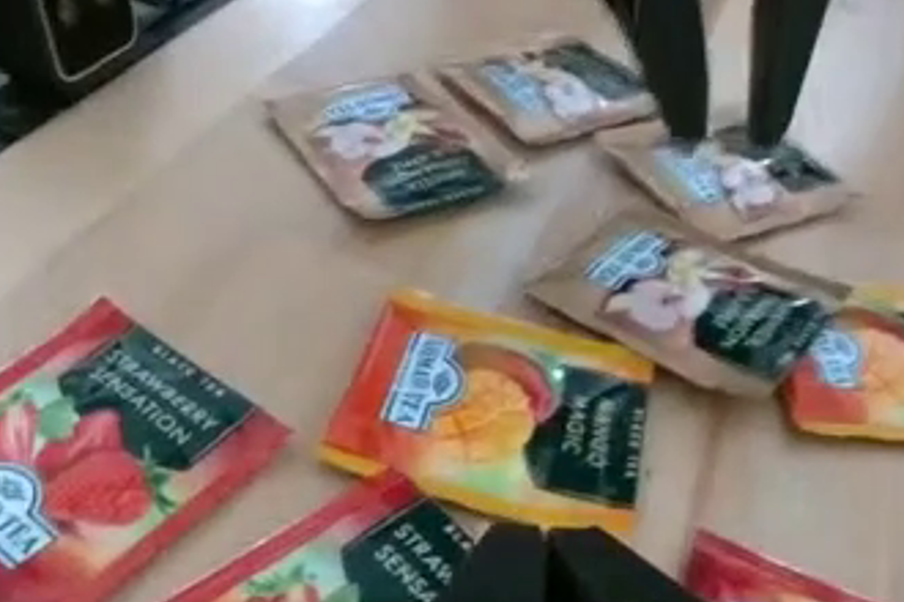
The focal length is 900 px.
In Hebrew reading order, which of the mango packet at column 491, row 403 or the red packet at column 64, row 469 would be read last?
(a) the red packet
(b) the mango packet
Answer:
(a) the red packet
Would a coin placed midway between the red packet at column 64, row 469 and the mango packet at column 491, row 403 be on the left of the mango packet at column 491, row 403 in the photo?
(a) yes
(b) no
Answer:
(a) yes
